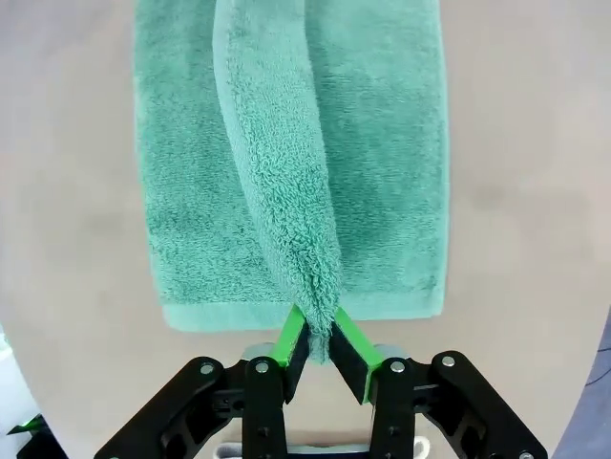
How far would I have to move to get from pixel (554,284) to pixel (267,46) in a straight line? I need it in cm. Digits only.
22.0

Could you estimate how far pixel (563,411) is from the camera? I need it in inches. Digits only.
8.2

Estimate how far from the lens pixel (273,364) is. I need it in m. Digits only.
0.103

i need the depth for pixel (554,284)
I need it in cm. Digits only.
18.5

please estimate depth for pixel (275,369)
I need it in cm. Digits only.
10.2

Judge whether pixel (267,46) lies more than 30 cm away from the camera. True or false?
False

